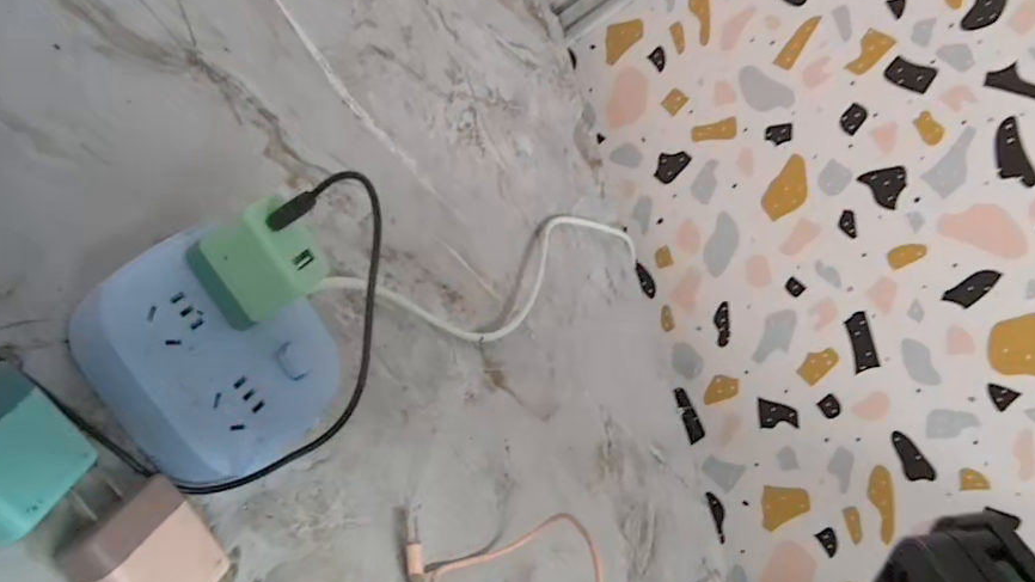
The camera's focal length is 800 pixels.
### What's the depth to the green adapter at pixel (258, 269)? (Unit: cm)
33.1 cm

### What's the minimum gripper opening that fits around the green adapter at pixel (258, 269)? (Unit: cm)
5.0 cm

